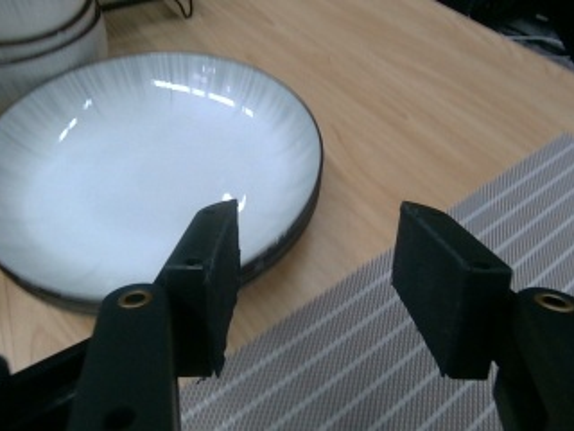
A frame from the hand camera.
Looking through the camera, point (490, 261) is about 3 in away.
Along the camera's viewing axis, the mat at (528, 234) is 10 in out.
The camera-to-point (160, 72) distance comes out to 10 in.
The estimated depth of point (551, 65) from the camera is 15 in.
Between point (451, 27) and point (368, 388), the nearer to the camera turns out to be point (368, 388).
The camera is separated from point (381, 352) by 8 in.
